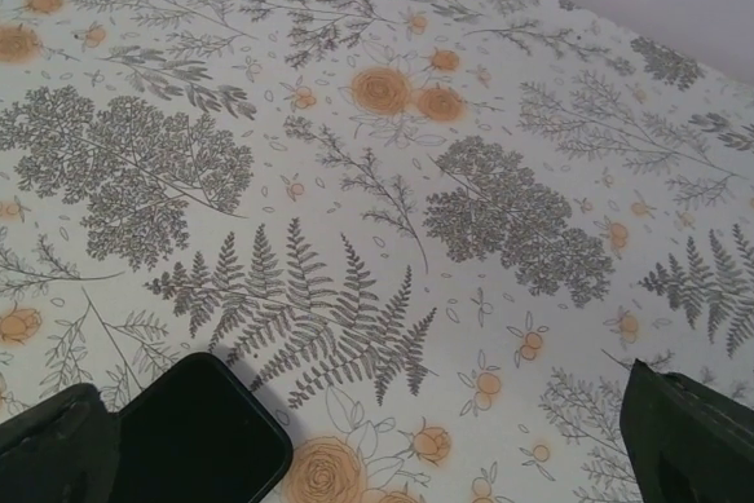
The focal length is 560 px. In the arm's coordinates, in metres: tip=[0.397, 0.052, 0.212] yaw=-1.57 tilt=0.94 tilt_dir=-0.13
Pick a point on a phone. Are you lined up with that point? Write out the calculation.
Phone: pixel (204, 446)
Going straight down, the gripper lands at: (314, 470)
Gap right in the image ≈ -0.053 m
Gap up in the image ≈ 0.009 m
Image right, in the arm's axes = (cos(yaw), sin(yaw)) = (cos(-1.57), sin(-1.57)) = (0.001, -1.000)
Image up, in the arm's axes = (-sin(yaw), cos(yaw)) = (1.000, 0.001)
Move = gap right × image right + gap up × image up = -0.053 × (0.001, -1.000) + 0.009 × (1.000, 0.001) = (0.009, 0.053) m
New position = tip + move = (0.397, 0.052) + (0.009, 0.053) = (0.406, 0.105) m
Distance to move = √(0.009² + 0.053²) = 0.054 m
Lined up (within 0.02 m)? 0.054 ≥ 0.02, so no
